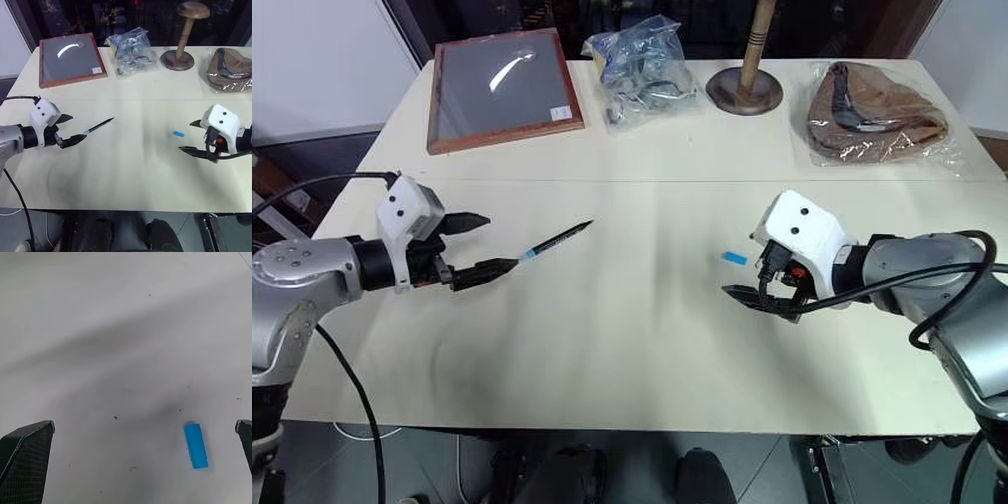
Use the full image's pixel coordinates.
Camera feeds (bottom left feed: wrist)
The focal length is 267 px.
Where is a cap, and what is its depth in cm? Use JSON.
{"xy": [196, 444], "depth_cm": 19.2}
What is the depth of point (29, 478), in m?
0.076
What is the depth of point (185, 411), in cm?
20.7
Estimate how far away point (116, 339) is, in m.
0.222
